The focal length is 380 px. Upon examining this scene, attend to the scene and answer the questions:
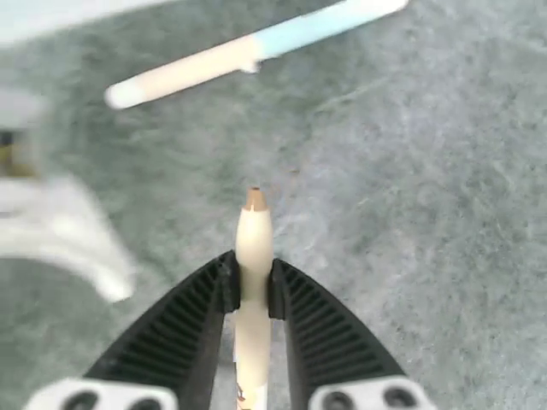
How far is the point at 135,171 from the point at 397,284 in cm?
15.8

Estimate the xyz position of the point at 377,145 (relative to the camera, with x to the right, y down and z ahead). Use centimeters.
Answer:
(5.0, -3.1, 20.2)

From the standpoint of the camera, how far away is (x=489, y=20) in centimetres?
18.9

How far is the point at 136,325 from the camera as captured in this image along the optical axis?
0.09m

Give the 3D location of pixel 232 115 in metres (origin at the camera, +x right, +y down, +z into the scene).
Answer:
(-0.025, -0.045, 0.194)

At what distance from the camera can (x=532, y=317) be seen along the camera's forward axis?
0.768ft

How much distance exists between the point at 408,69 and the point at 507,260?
0.405 feet

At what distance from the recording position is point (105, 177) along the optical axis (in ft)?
0.65

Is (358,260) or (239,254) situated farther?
(358,260)

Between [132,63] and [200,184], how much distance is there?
0.216 ft

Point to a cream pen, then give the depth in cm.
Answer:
[254,234], 12.2 cm

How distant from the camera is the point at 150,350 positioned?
3.47 inches

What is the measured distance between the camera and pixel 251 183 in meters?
0.20

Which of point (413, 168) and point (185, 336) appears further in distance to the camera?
point (413, 168)

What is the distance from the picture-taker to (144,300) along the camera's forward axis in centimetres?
21.9

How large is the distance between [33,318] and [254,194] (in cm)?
17.8

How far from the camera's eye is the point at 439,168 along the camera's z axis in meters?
0.21

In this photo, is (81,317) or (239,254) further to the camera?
(81,317)
